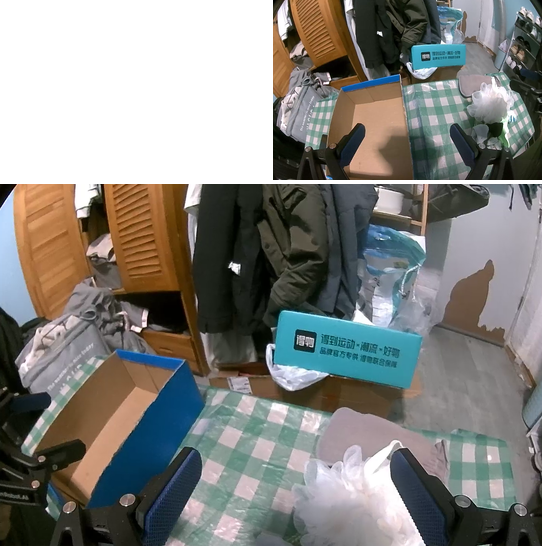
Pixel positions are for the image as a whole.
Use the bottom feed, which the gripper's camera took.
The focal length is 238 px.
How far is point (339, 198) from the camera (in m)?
0.383
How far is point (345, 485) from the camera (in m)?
0.240
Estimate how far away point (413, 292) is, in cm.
44.1
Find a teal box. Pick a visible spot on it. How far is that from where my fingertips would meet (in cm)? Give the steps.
Where the fingertips would meet: at (298, 450), depth ≈ 12.9 cm
Teal box: at (345, 350), depth ≈ 53.5 cm
Ahead = object depth - fingertip depth = 53.5 - 12.9 = 40.6 cm
Right of the fingertips ≈ 11.1 cm
Down from the fingertips ≈ -11.7 cm
Distance = √(ahead² + right² + down²) = √(40.6² + 11.1² + (-11.7)²) = 43.7 cm
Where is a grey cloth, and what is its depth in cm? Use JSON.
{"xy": [368, 436], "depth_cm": 33.5}
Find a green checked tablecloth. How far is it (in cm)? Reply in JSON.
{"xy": [245, 444], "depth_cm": 37.1}
